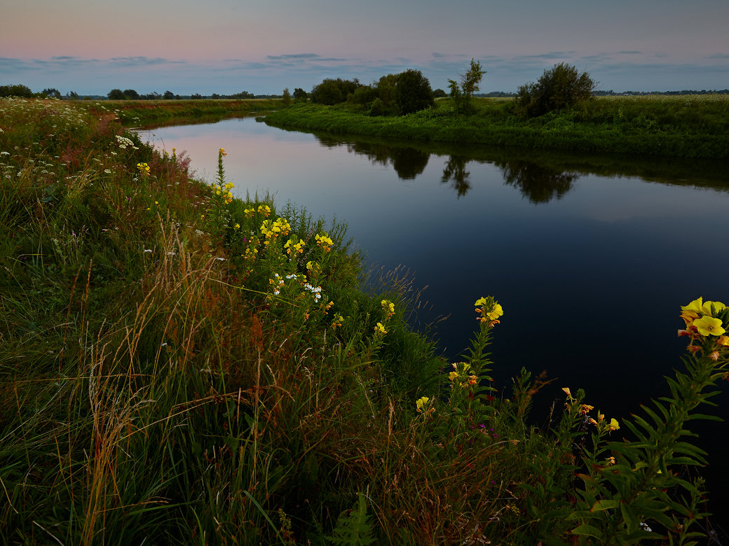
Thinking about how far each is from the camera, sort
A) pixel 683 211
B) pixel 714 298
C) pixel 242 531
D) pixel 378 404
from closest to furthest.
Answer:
pixel 242 531 → pixel 378 404 → pixel 714 298 → pixel 683 211

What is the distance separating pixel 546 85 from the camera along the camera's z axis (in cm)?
2547

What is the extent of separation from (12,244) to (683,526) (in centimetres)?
462

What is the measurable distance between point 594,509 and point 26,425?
2213 mm

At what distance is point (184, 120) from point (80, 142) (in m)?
42.3

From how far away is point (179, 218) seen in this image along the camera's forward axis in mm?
4348

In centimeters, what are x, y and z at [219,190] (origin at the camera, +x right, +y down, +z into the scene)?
(-178, -101, 458)

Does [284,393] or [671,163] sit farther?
[671,163]

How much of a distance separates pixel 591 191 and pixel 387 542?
563 inches

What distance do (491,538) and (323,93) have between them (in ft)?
206

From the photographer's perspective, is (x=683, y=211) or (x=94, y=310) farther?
(x=683, y=211)

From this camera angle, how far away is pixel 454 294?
630cm

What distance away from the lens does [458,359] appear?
15.0 feet

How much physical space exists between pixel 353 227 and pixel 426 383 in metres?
6.31

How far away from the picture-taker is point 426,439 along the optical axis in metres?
2.15

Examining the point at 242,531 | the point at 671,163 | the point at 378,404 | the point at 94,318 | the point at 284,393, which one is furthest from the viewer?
the point at 671,163

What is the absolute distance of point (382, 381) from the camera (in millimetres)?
3365

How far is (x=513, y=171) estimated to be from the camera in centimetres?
1617

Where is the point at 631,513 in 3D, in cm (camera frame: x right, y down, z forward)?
(97, 88, 142)

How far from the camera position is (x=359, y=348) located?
3.83m

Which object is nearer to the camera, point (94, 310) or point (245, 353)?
point (245, 353)

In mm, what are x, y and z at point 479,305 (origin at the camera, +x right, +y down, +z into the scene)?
(730, 208, 2458)

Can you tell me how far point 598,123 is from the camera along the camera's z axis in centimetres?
2266
